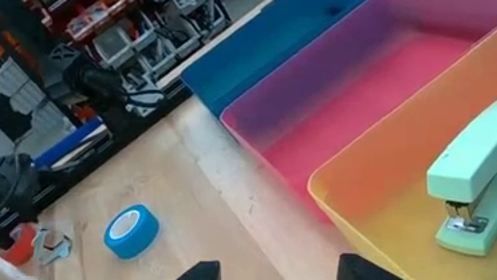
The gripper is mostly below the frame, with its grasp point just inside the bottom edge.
the pale mint green stapler side relative to gripper (left/right): right
the blue tape at [134, 227] lateral offset from jaws (centimetres; count left as positive): 12.5
TCP to the pale mint green stapler along tool axis (centimetres): 14.7
